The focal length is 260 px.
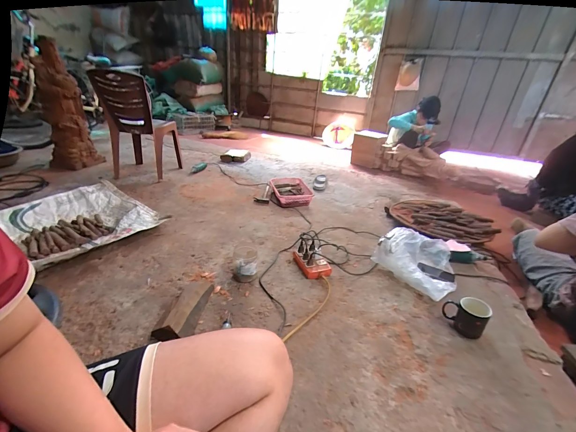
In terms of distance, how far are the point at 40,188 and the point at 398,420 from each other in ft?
5.74

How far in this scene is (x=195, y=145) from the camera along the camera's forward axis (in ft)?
7.06

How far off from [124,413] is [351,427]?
0.47 metres

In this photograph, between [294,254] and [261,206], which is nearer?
[294,254]

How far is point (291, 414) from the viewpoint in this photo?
0.61 meters

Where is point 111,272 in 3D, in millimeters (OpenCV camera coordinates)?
(-615, 198, 921)

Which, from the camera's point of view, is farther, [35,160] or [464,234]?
[35,160]

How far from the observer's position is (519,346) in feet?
2.47

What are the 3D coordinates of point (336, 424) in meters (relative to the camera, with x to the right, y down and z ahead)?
(0.109, 0.469, 0.595)

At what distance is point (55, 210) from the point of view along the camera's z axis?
110.5 cm

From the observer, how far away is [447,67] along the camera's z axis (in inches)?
90.44

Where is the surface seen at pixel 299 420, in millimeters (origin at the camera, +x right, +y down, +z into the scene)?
(25, 463, 599)

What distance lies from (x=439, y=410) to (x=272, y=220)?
990 millimetres

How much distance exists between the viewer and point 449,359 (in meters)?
0.74

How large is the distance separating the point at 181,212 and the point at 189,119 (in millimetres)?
1390

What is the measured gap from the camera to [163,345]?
0.47m

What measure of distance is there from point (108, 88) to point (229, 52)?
1.14 m

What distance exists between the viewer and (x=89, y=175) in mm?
1518

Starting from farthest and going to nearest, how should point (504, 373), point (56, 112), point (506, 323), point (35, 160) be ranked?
1. point (35, 160)
2. point (56, 112)
3. point (506, 323)
4. point (504, 373)

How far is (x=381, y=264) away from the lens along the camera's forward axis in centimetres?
108.9

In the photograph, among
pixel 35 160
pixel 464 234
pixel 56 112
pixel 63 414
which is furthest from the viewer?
pixel 35 160

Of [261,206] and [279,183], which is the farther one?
[279,183]

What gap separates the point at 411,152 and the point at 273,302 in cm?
179.9
